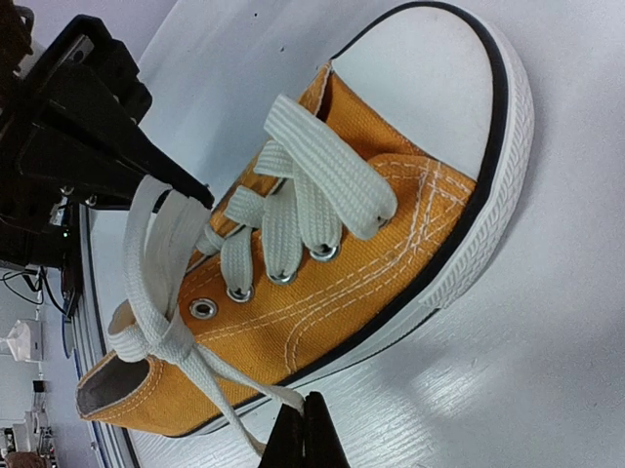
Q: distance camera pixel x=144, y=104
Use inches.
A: Approx. 6.4 inches
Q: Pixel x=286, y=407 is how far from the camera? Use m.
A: Approx. 0.081 meters
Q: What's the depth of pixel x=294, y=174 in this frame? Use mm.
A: Approx. 90 millimeters
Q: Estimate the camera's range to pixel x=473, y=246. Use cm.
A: Approx. 8.1 centimeters
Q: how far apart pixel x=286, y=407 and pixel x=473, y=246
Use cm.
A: Approx. 6.5 centimeters
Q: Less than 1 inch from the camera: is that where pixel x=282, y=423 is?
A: No
